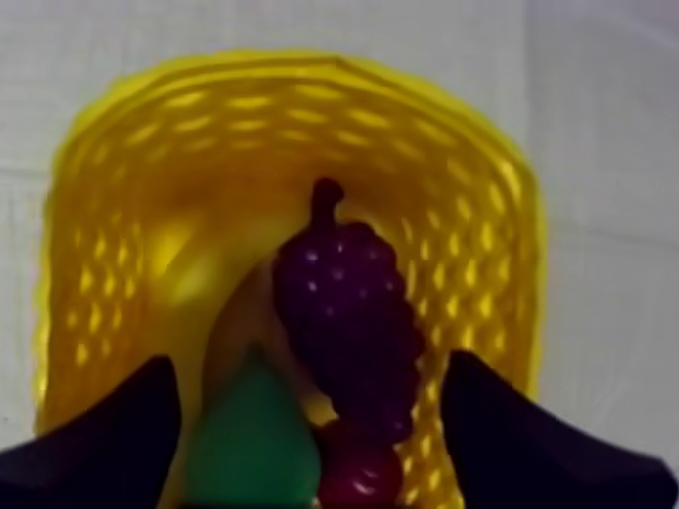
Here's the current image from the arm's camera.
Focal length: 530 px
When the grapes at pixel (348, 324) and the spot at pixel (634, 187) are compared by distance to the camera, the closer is the grapes at pixel (348, 324).
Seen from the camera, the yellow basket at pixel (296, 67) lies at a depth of 17.7 cm.
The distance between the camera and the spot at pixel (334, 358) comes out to 21.2 cm.
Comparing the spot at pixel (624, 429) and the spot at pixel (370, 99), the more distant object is the spot at pixel (624, 429).
